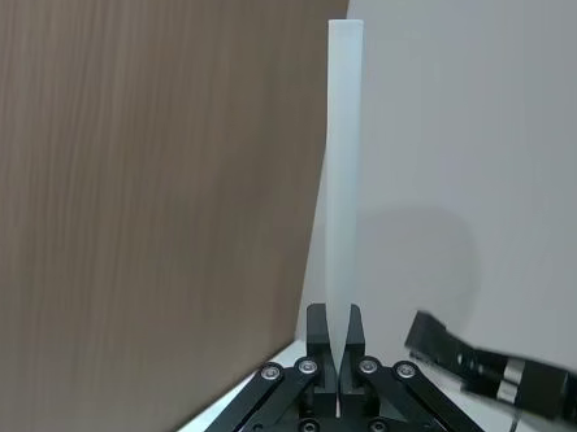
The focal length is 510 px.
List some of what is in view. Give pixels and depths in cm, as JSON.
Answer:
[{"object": "wood wall", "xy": [94, 180], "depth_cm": 38.8}, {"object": "straw", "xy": [339, 226], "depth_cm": 14.6}]

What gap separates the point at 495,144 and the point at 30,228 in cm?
56.4

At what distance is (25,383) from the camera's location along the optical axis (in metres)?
0.37

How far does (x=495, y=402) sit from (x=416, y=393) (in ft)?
0.44

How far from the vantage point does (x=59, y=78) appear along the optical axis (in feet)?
1.12

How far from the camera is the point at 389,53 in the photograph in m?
0.72

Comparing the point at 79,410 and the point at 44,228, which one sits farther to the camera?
the point at 79,410

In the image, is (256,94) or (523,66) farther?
(523,66)

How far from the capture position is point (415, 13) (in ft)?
2.28

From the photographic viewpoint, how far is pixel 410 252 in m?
0.75

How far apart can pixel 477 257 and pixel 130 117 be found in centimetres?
50.7

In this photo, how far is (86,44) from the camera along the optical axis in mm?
353

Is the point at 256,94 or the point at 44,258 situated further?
the point at 256,94

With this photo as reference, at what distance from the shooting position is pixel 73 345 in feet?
1.34

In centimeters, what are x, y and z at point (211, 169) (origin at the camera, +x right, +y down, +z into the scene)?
(-7.8, -4.8, 52.5)

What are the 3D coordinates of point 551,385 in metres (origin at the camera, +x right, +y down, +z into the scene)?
(0.120, 0.078, 0.227)

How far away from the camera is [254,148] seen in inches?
23.32

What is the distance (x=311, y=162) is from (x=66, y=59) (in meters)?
0.45
